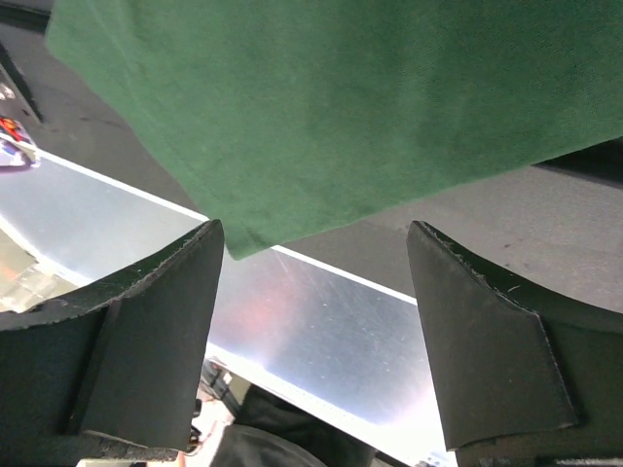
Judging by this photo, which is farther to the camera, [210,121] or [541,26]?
[210,121]

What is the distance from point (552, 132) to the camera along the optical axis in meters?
0.151

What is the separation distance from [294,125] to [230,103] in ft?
0.142

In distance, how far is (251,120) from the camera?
223 mm

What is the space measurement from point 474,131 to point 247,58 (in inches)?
4.51

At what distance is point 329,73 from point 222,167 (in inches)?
4.56

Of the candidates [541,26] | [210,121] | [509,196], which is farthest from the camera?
[210,121]

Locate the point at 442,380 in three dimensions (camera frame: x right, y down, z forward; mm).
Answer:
(37, 43, 110)

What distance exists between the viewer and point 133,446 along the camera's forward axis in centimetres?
8.3

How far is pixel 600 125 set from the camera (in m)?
0.142

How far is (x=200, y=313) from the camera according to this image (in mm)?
121

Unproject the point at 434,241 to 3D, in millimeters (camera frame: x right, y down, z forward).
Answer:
(38, 3, 123)

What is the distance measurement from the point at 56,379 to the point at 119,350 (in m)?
0.015

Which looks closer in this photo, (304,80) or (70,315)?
(70,315)

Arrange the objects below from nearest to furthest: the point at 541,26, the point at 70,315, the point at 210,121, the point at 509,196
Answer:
the point at 70,315 < the point at 541,26 < the point at 509,196 < the point at 210,121

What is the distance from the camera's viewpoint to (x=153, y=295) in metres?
0.088

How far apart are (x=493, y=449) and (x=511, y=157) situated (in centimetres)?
12.4

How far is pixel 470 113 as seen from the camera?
0.524 feet

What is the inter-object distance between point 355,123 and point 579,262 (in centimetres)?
12.6

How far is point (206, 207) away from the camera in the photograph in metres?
0.304

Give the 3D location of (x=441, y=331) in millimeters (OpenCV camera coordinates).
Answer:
(37, 29, 111)

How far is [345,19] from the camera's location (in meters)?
0.159
